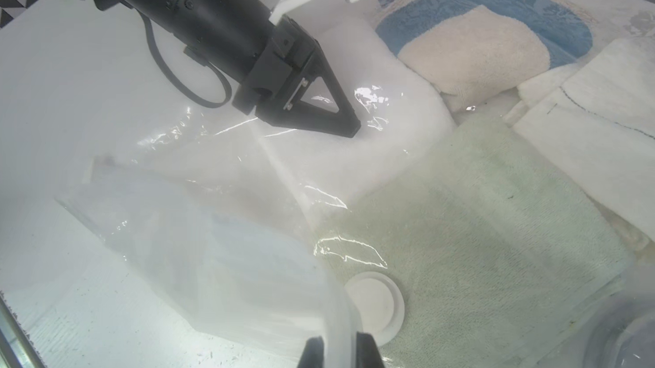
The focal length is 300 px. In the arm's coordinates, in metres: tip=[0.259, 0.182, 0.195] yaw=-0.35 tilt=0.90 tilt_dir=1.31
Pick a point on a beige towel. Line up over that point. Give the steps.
Beige towel: pixel (474, 53)
Spot straight below the gripper: (325, 344)
Error right in the picture ≈ 0.152 m
Error up in the picture ≈ 0.250 m
Picture right, in the arm's axes = (cos(yaw), sin(yaw)) = (cos(-0.35), sin(-0.35)) = (0.939, -0.343)
Picture up, in the arm's axes = (-sin(yaw), cos(yaw)) = (0.343, 0.939)
Move = error right × picture right + error up × picture up = 0.152 × (0.939, -0.343) + 0.250 × (0.343, 0.939) = (0.228, 0.183) m
New position = tip + move = (0.259, 0.182) + (0.228, 0.183) = (0.487, 0.365) m
Length of the move = √(0.228² + 0.183²) = 0.292 m
Lined up before moving (within 0.02 m)? 0.292 ≥ 0.02, so no
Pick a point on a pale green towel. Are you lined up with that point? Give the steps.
Pale green towel: pixel (496, 232)
Spot straight below the gripper: (325, 344)
Error right in the picture ≈ 0.133 m
Error up in the picture ≈ 0.070 m
Picture right, in the arm's axes = (cos(yaw), sin(yaw)) = (cos(-0.35), sin(-0.35)) = (0.939, -0.343)
Picture up, in the arm's axes = (-sin(yaw), cos(yaw)) = (0.343, 0.939)
Move = error right × picture right + error up × picture up = 0.133 × (0.939, -0.343) + 0.070 × (0.343, 0.939) = (0.149, 0.020) m
New position = tip + move = (0.259, 0.182) + (0.149, 0.020) = (0.408, 0.202) m
Length of the move = √(0.149² + 0.020²) = 0.150 m
Lined up (within 0.02 m)? 0.150 ≥ 0.02, so no
